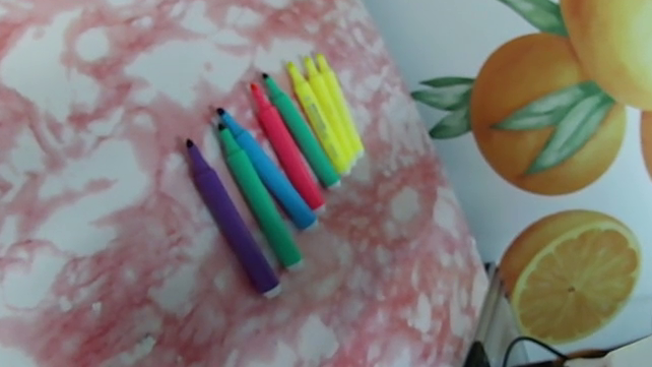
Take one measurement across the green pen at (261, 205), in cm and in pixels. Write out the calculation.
Actual span: about 11.8 cm
Edges: (218, 128), (296, 267)
Span in the image = sqrt((296 - 218)^2 + (267 - 128)^2) = 159 px
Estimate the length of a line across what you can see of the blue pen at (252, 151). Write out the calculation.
Actual span: about 11.7 cm
Edges: (220, 109), (310, 226)
Span in the image = sqrt((310 - 220)^2 + (226 - 109)^2) = 148 px
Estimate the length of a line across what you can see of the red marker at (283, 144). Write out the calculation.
Actual span: about 11.8 cm
Edges: (252, 85), (318, 210)
Span in the image = sqrt((318 - 252)^2 + (210 - 85)^2) = 141 px
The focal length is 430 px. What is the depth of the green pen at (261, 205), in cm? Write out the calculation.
Distance = focal length * actual span / span in the image = 430 * 11.8 / 159 = 31.9 cm
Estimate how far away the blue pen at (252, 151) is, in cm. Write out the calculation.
Distance = focal length * actual span / span in the image = 430 * 11.7 / 148 = 34.0 cm
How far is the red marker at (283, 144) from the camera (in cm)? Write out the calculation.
Distance = focal length * actual span / span in the image = 430 * 11.8 / 141 = 36.0 cm
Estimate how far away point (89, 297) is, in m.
0.202
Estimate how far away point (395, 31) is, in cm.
67.5
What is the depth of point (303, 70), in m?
0.424
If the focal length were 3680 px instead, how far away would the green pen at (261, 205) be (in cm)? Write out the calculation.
Distance = focal length * actual span / span in the image = 3680 * 11.8 / 159 = 273.1 cm
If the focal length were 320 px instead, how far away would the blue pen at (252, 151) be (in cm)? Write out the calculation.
Distance = focal length * actual span / span in the image = 320 * 11.7 / 148 = 25.3 cm
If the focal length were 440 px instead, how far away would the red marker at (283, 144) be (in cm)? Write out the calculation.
Distance = focal length * actual span / span in the image = 440 * 11.8 / 141 = 36.8 cm
